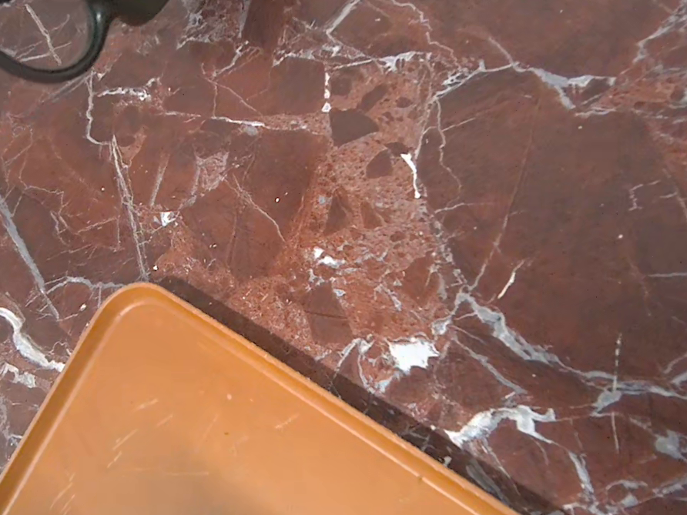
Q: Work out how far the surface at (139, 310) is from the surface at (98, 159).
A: 13.0 centimetres
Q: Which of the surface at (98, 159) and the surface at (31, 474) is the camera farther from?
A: the surface at (98, 159)
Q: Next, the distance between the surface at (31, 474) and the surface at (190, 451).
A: 10.9 centimetres
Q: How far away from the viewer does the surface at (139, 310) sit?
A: 30.2 centimetres
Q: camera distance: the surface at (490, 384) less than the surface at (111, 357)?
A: yes
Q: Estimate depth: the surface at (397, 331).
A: 26.6 centimetres
